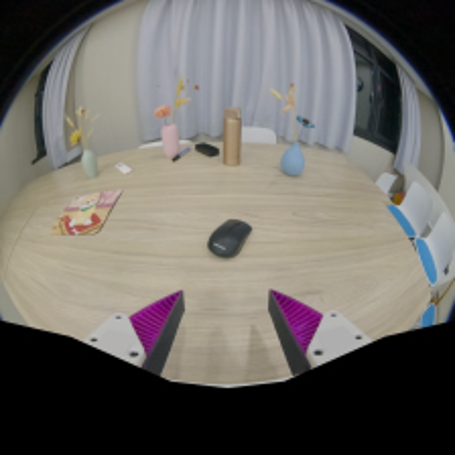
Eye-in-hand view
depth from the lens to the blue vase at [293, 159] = 53.9 centimeters
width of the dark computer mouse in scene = 5.8 centimeters
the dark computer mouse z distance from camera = 32.9 centimeters
